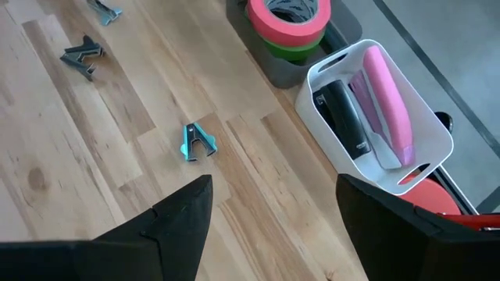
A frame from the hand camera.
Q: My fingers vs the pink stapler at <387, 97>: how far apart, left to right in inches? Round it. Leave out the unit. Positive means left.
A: -7
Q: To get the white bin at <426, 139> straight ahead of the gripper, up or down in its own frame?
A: down
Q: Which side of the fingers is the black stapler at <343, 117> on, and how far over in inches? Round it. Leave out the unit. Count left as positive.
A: -5
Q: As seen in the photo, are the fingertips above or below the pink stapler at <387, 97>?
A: below
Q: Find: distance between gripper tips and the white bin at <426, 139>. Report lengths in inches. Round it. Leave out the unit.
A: 14
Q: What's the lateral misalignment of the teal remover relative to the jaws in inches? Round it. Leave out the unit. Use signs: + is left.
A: +4
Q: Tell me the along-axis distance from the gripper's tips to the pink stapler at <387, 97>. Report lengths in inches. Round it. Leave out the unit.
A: 10
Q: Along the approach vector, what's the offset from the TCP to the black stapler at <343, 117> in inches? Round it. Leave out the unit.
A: 10
